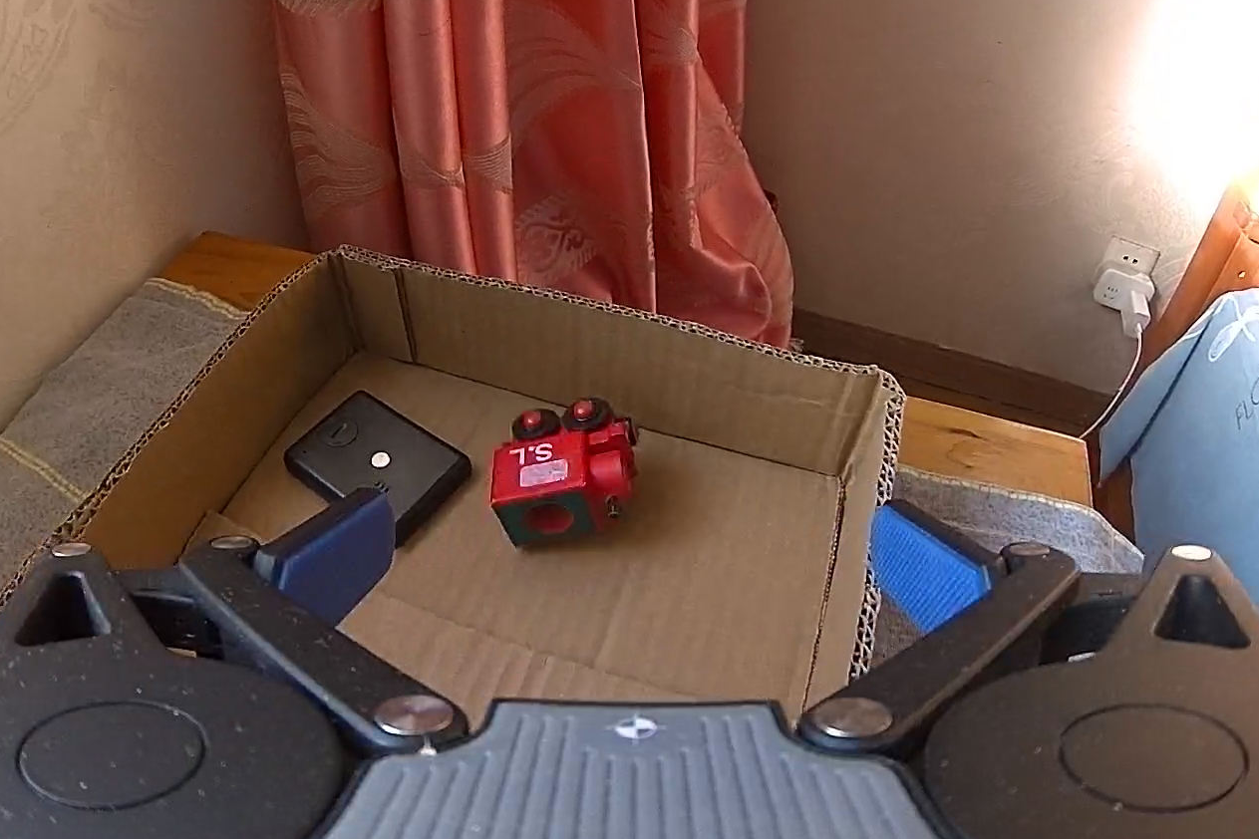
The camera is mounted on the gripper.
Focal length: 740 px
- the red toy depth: 264 millimeters
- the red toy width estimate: 55 millimeters
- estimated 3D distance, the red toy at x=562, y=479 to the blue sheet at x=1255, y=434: 712 millimeters
